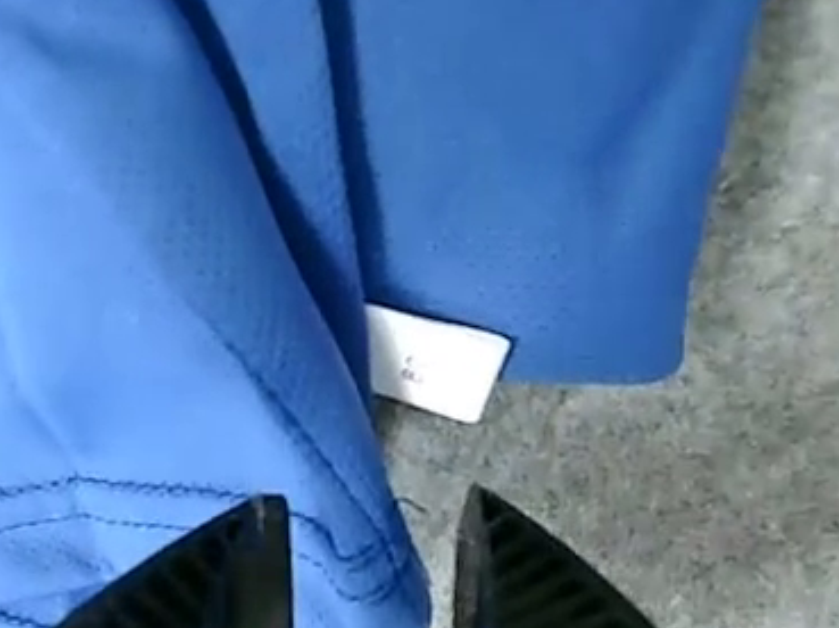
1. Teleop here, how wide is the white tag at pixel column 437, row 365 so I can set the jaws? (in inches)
About 0.7in across.
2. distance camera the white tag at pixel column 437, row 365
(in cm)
It's 13.8cm away.
